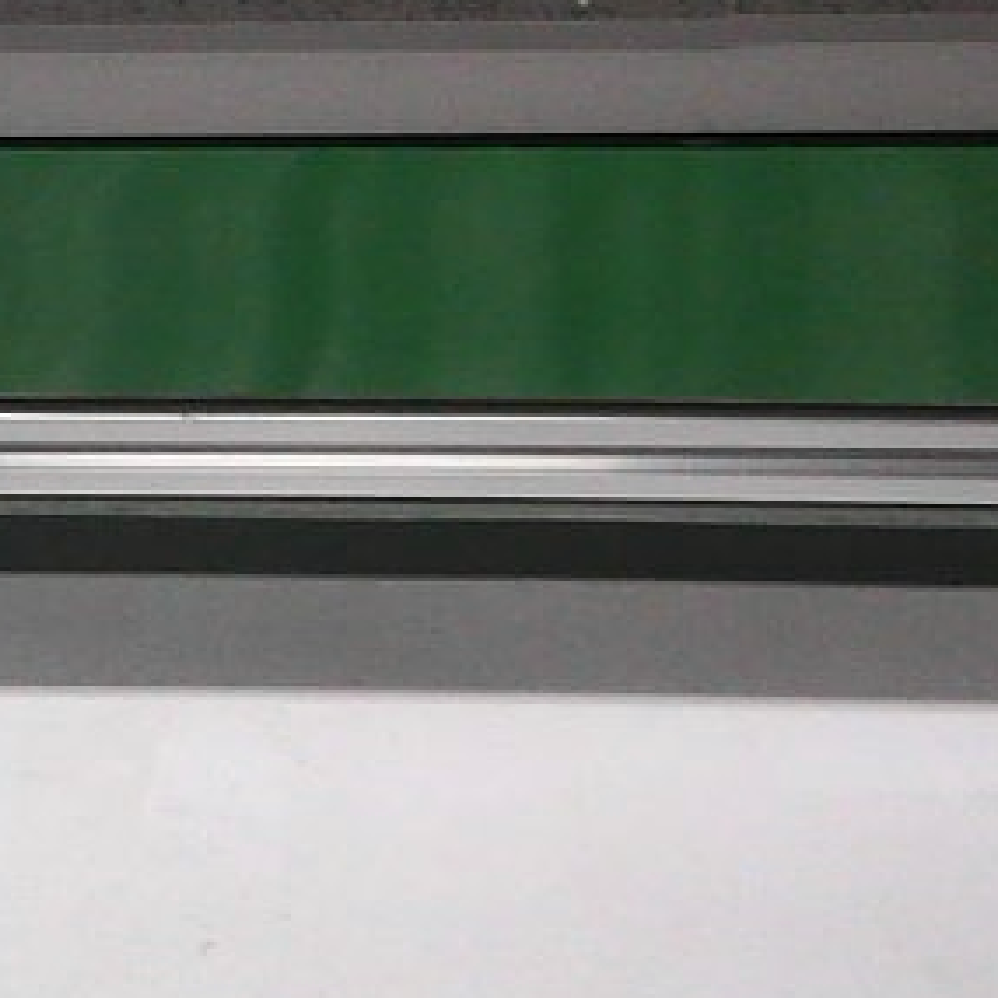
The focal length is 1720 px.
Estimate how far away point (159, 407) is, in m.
0.362
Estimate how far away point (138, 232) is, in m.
0.442
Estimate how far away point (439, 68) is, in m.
0.690
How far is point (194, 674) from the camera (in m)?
0.384
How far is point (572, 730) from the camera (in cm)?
36.6
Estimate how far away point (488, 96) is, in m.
0.693
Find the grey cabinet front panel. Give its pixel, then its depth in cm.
(821, 78), 67.9 cm
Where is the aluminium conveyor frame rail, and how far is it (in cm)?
(730, 460), 36.0 cm
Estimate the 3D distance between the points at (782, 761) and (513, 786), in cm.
5.6
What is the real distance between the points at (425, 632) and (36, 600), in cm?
9.4
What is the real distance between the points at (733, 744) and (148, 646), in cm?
13.3
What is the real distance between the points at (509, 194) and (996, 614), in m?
0.162
